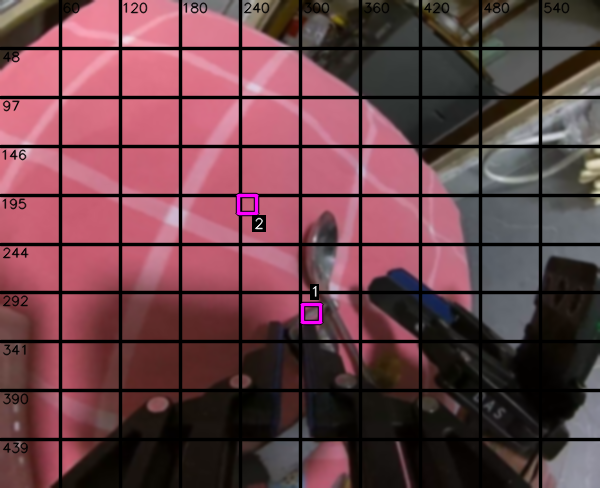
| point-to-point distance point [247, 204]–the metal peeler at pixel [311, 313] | 7.0 centimeters |
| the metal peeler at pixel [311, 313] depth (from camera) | 14.4 centimeters |
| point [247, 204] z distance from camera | 14.2 centimeters |
